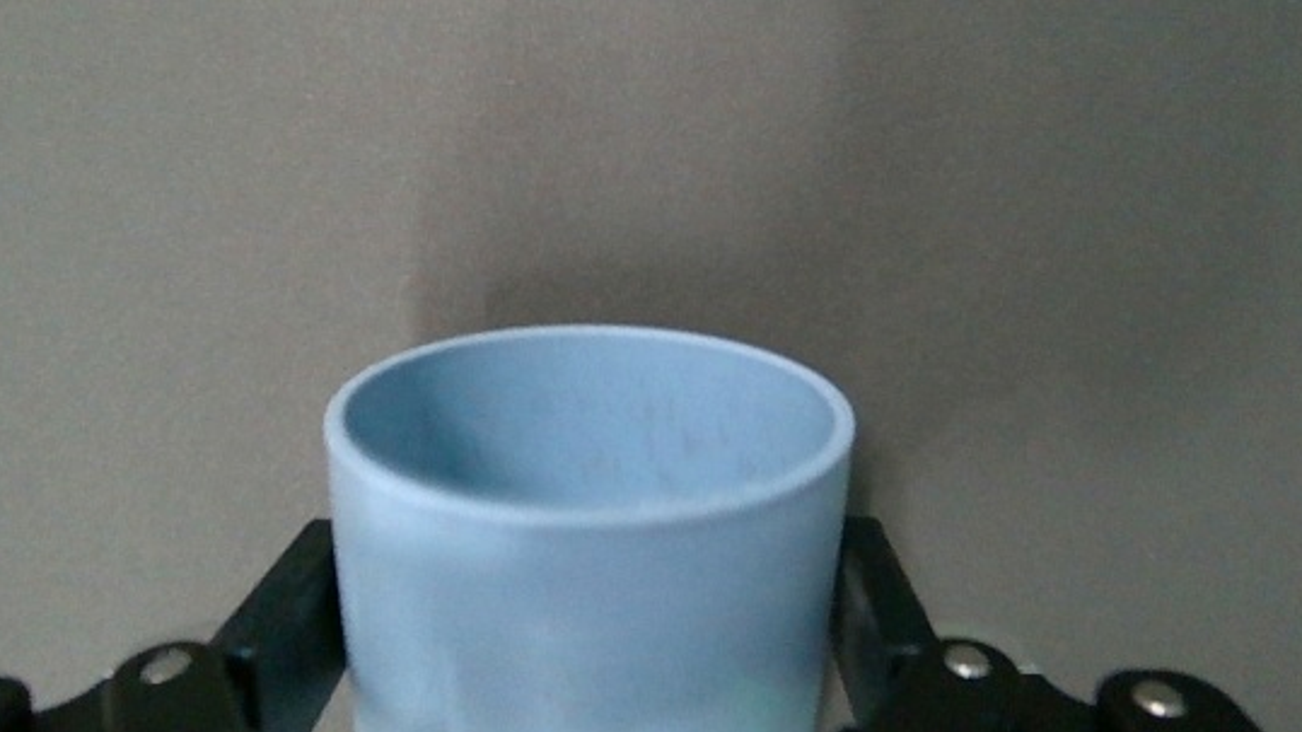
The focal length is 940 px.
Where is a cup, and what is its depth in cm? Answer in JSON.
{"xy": [585, 518], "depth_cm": 11.1}
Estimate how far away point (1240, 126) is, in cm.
17.3
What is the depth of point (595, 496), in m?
0.166
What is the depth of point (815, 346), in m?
0.179
